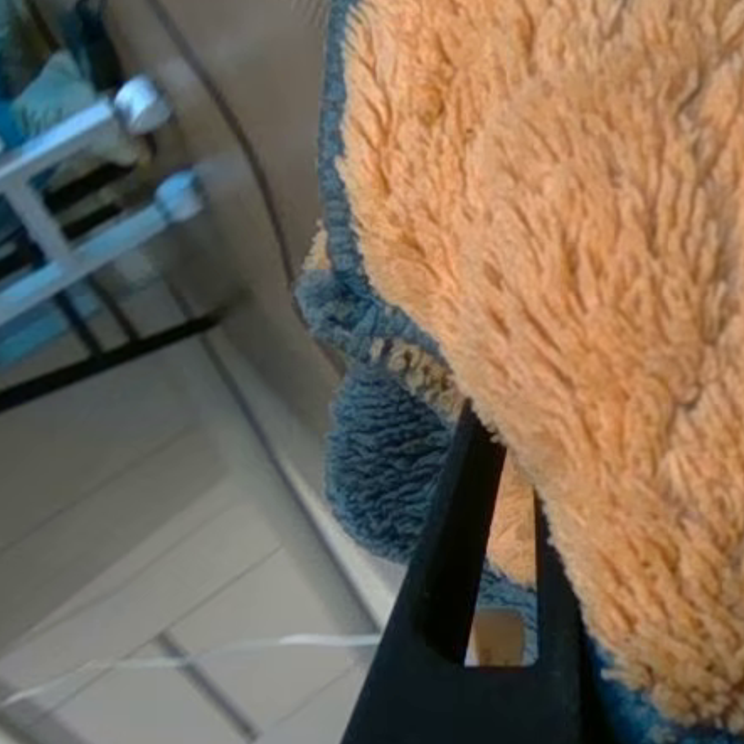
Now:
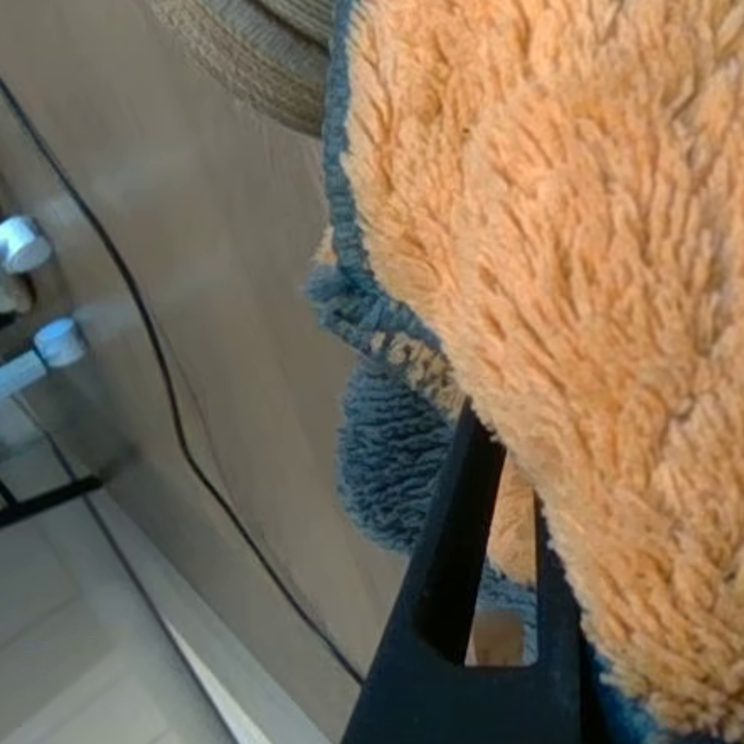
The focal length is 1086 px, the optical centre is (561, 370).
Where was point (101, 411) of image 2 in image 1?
[215, 256]
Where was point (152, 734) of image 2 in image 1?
[265, 552]
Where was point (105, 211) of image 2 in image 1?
[219, 75]
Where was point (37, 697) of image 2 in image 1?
[162, 514]
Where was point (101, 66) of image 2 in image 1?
out of view
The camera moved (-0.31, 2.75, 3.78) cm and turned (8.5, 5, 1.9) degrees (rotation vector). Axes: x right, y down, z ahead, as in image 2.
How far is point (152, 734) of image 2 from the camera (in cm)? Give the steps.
Same point in image 1: (265, 552)
Lens distortion: small
Corrected for the turn = (265, 552) rotated by (-8.5, -5, -1.9) degrees = (156, 743)
Disparity in y = 743 - 734 = 9 px, too small to triangulate
Depth by eye ≈ 198.1 cm
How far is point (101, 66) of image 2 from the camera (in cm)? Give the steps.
Same point in image 1: out of view, so can't triangulate
Depth by eye ≈ 60.7 cm
